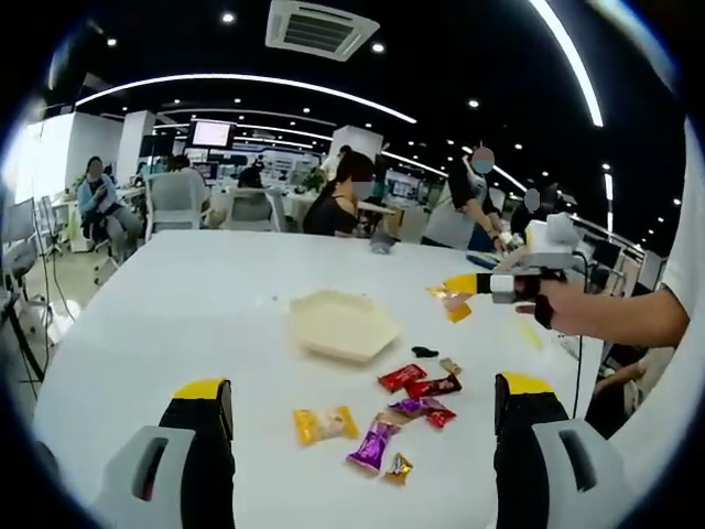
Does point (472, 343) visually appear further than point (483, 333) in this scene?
No

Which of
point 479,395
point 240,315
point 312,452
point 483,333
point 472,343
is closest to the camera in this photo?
point 312,452

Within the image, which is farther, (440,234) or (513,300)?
(440,234)

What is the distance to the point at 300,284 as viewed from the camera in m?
0.589

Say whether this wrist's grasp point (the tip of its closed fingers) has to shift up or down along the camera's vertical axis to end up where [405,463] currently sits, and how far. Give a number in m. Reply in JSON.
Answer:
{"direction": "down", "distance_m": 0.171}

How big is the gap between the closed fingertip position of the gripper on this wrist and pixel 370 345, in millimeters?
282

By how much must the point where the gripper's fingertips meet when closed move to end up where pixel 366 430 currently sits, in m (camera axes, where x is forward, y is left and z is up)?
(0.122, -0.012, -0.152)

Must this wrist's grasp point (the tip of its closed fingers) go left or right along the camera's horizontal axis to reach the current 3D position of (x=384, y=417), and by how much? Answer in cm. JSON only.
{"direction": "right", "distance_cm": 3.7}

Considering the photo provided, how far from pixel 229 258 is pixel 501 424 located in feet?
2.463

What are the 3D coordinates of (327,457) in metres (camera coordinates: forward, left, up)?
(0.199, 0.035, -0.210)

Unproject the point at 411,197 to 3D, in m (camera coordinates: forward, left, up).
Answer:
(5.377, -1.274, 1.769)

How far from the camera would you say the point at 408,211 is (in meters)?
4.647

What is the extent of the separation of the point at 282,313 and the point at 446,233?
1362mm

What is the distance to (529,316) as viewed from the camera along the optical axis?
0.671 m

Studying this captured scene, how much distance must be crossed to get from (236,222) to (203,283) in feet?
4.380

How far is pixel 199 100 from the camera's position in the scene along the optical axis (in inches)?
124.91

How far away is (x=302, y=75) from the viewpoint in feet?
8.717

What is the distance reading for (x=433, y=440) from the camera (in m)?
0.238

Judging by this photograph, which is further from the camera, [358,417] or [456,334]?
[456,334]

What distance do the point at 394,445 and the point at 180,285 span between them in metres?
0.546

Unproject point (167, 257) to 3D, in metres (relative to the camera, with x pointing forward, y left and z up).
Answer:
(0.551, 0.598, 0.042)

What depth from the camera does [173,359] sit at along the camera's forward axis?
25.5 cm

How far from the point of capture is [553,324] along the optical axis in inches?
9.17

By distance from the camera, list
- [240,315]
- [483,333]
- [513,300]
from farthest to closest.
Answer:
[483,333], [240,315], [513,300]

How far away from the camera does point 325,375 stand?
327 millimetres

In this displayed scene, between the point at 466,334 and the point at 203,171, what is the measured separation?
2873 millimetres

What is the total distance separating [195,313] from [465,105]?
4.355m
